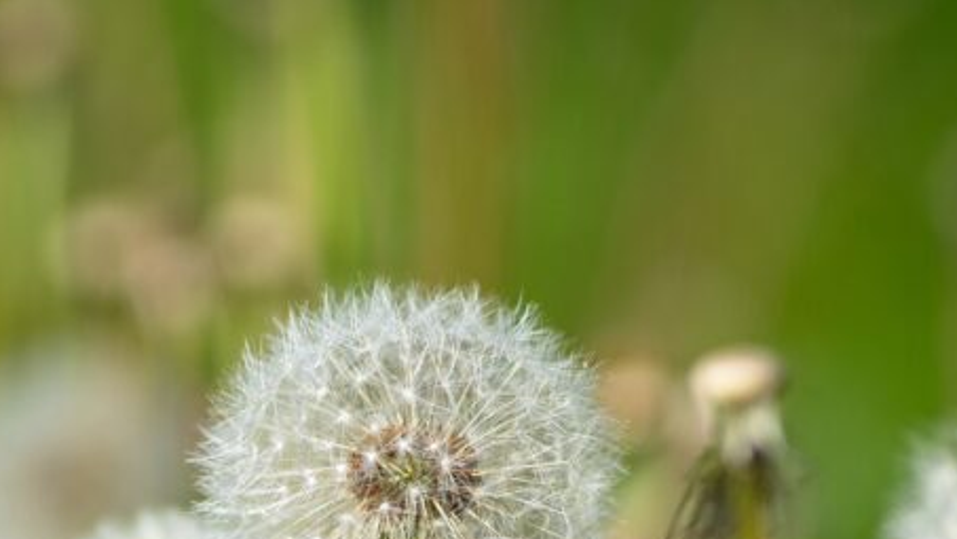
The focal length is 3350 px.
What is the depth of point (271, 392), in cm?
37.7
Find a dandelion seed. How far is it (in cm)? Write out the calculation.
Location: (406, 472)
Edges: (203, 493), (609, 447)
Apparent size = √((609 − 203)² + (493 − 447)²) = 409 px
Actual size ≈ 4.5 cm
Distance = focal length × actual size ÷ apparent size = 3350 × 4.5 ÷ 409 = 36.9 cm
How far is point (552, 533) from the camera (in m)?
0.370
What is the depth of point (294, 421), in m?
0.373
